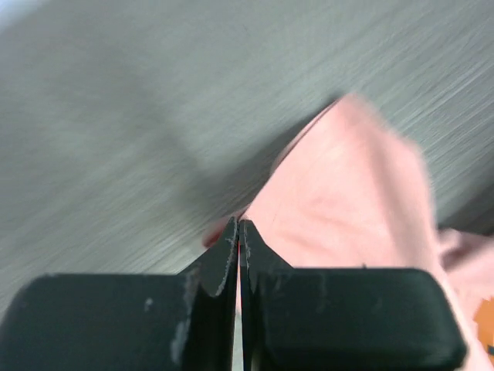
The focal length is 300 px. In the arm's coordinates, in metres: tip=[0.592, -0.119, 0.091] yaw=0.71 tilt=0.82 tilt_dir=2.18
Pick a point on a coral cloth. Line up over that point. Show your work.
Coral cloth: at (343, 201)
Where the gripper would land: (231, 207)
Error right in the image ≈ 0.081 m
Error up in the image ≈ 0.004 m
Image right, in the arm's axes = (cos(yaw), sin(yaw)) = (cos(0.71), sin(0.71)) = (0.758, 0.652)
Image up, in the arm's axes = (-sin(yaw), cos(yaw)) = (-0.652, 0.758)
Move = error right × image right + error up × image up = 0.081 × (0.758, 0.652) + 0.004 × (-0.652, 0.758) = (0.059, 0.056) m
Target = tip + move = (0.592, -0.119) + (0.059, 0.056) = (0.651, -0.063) m
Distance to move = √(0.059² + 0.056²) = 0.081 m
Lined up before the move (within 0.02 m)? 0.081 ≥ 0.02, so no
